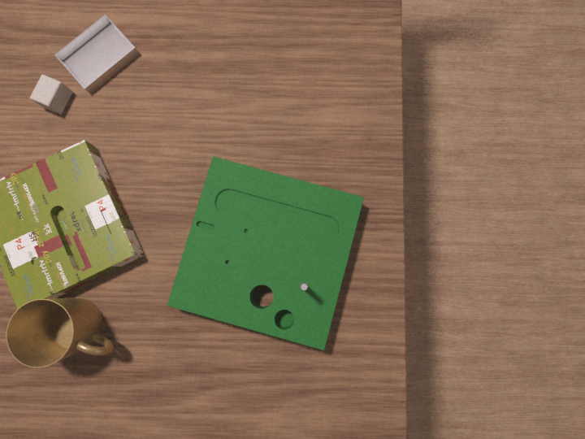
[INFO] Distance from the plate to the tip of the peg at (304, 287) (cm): 7.0
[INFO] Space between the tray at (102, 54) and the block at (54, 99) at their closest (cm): 1.6
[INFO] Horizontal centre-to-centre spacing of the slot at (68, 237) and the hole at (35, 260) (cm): 5.2
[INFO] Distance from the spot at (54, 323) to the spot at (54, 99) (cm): 30.9
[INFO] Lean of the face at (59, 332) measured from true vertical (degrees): 90
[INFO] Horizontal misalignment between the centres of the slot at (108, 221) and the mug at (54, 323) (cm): 14.6
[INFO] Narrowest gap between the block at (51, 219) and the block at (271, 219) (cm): 6.2
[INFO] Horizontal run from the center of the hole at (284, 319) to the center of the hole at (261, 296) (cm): 4.1
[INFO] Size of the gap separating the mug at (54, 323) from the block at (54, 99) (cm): 26.3
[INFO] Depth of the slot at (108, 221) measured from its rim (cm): 0.3
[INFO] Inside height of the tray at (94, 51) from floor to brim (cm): 1.7
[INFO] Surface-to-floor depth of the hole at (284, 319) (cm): 2.4
